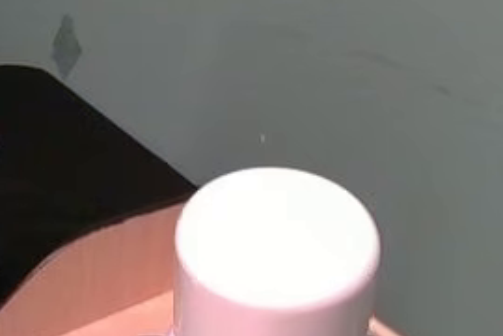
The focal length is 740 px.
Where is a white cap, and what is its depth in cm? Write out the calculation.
Position in the image: (278, 247)
Opposite edges: (176, 284), (373, 284)
Apparent span = 373 − 176 = 197 px
Real span ≈ 3.2 cm
Depth = focal length × real span ÷ apparent span = 740 × 3.2 ÷ 197 = 12.0 cm
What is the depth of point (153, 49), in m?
0.701
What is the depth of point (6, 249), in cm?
56.1
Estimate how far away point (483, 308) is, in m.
0.458
